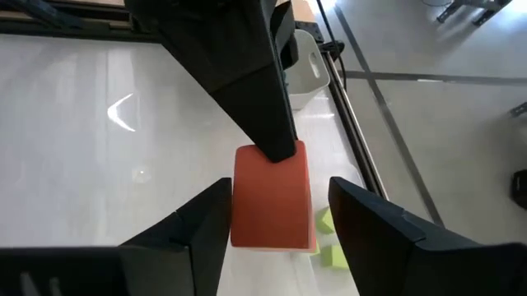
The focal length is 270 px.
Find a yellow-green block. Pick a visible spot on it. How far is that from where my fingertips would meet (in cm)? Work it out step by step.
Where the fingertips would meet: at (287, 193), depth ≈ 10.9 cm
Yellow-green block: at (332, 253), depth ≈ 38.8 cm
Forward = object depth - fingertip depth = 38.8 - 10.9 = 27.9 cm
Right of the fingertips ≈ 9.2 cm
Down from the fingertips ≈ 13.6 cm
Total distance = sqrt(forward^2 + right^2 + down^2) = sqrt(27.9^2 + 9.2^2 + 13.6^2) = 32.4 cm
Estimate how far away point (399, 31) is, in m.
2.394
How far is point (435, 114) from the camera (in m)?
2.027
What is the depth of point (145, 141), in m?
0.415
